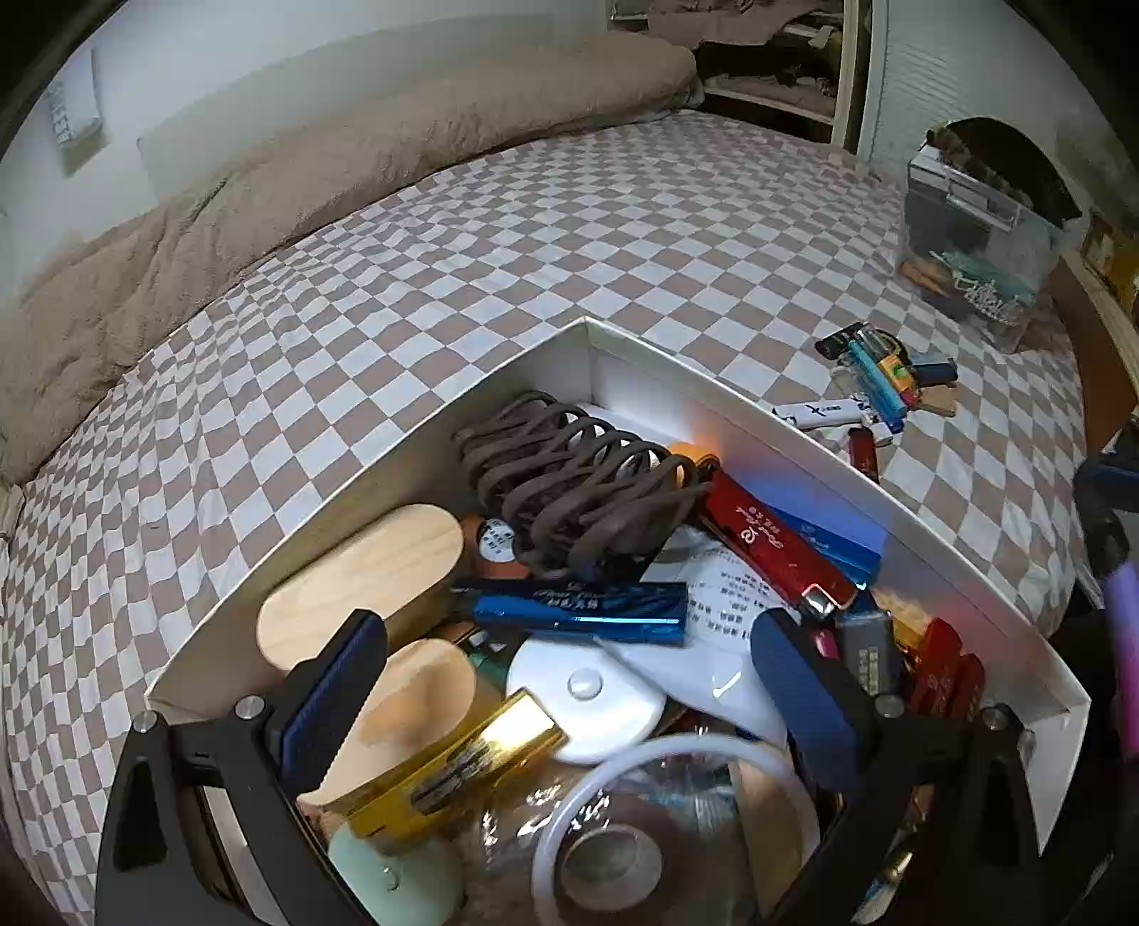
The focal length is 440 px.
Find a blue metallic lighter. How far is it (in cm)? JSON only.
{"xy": [576, 612], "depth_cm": 13.2}
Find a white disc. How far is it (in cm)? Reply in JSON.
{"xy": [584, 691], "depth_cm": 12.4}
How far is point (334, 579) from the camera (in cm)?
14.3
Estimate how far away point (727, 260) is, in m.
0.416
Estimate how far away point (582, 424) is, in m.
0.170
